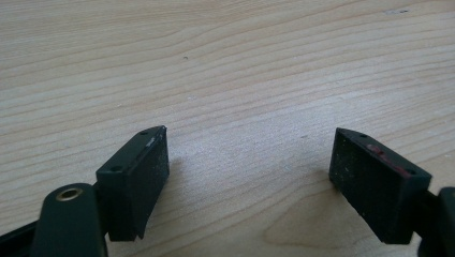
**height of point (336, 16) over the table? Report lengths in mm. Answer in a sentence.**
Its height is 0 mm.

